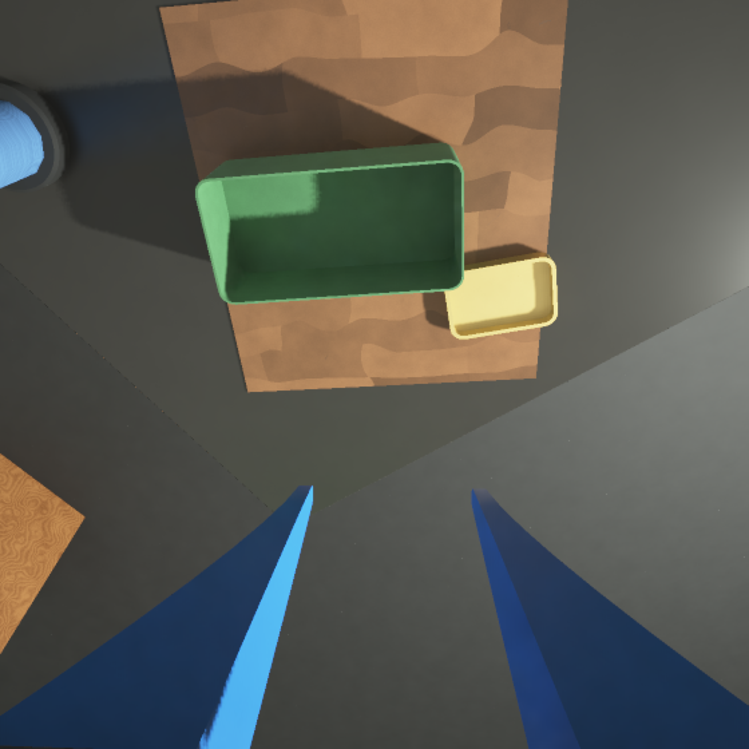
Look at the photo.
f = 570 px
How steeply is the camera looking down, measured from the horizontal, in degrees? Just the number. 58
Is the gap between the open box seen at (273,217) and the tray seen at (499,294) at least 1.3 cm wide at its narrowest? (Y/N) N
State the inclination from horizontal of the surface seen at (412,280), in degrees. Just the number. 90
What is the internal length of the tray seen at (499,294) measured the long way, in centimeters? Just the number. 9.9
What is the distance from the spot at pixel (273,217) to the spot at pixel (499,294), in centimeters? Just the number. 23.2
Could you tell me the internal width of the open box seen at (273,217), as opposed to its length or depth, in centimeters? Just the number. 10.5
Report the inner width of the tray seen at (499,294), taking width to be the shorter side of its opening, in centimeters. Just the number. 6.6
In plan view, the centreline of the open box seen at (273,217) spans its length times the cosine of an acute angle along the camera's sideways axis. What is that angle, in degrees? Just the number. 5
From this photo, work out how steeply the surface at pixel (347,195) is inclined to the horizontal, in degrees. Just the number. 0
